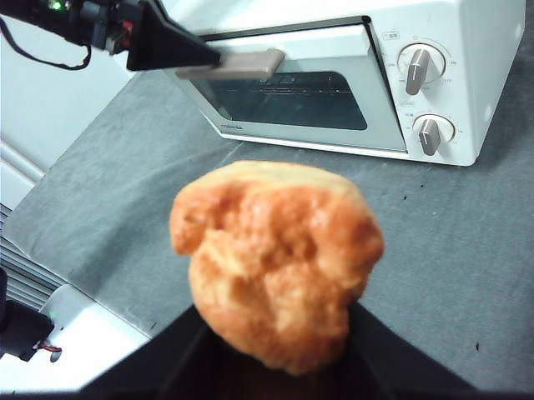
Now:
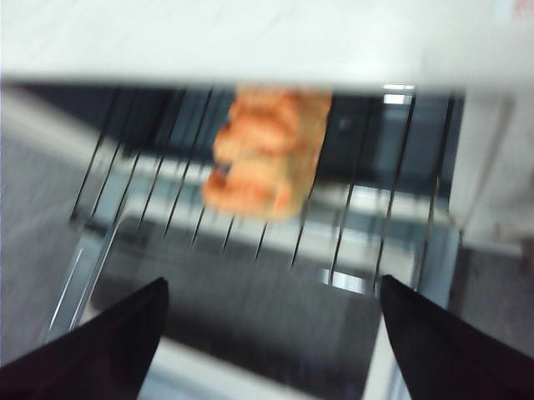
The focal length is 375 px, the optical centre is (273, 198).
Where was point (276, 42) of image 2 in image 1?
[309, 12]
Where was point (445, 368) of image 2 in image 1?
on the gripper
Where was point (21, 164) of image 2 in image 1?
[162, 139]
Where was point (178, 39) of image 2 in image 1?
[280, 15]
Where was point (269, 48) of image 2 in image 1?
[306, 13]
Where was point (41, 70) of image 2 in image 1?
[228, 31]
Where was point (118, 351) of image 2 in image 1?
on the gripper
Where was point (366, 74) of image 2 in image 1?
[331, 16]
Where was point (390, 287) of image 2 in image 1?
on the gripper
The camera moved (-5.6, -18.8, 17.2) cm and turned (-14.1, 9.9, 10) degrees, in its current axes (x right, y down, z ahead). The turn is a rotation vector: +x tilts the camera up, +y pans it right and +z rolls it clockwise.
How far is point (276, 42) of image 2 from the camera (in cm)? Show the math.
Same point in image 1: (309, 12)
Lens distortion: small
Without the rotation = (309, 12) rotated by (14.1, -9.9, -10) degrees = (197, -122)
Disparity in y = -122 − 42 = -164 px
Pixels from centre = -122 − 198 = -320 px
Depth = (focal length × move down − pixels from centre × move ahead) ÷ disparity = (375 × (-18.8) − (-320) × 17.2) ÷ (-164) = (-7050 − (-5504)) ÷ (-164) = -1546 ÷ (-164) = 9.4 cm
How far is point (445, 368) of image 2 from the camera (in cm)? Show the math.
Same point in image 1: it moves with the camera, so can't triangulate
Depth ≈ 8.4 cm
